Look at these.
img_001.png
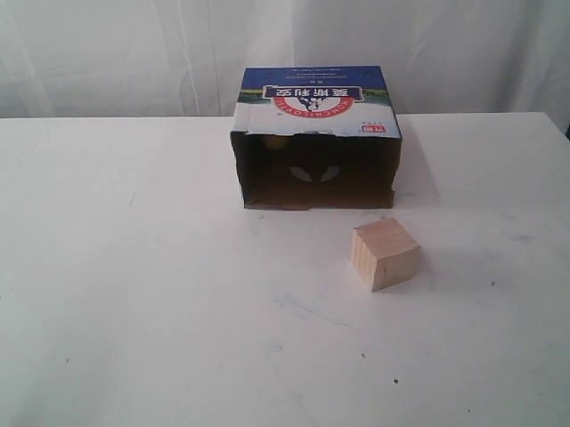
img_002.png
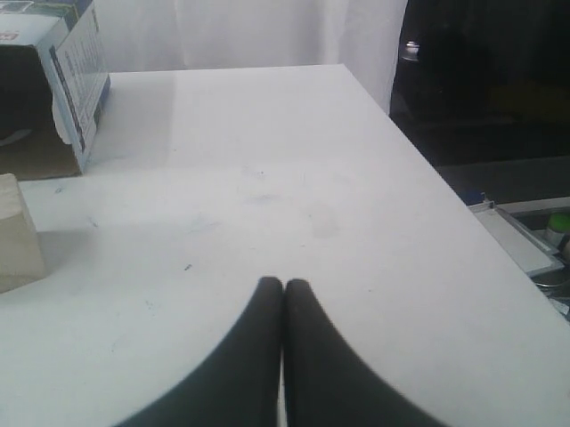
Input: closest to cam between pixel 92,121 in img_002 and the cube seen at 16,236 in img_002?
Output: cube seen at 16,236 in img_002
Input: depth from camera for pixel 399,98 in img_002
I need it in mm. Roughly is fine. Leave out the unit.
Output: 2091
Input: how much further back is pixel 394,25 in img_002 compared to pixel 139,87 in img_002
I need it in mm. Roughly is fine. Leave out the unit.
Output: 113
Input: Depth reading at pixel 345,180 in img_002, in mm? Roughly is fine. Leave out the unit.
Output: 449
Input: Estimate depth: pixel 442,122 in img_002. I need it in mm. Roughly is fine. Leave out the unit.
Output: 1931
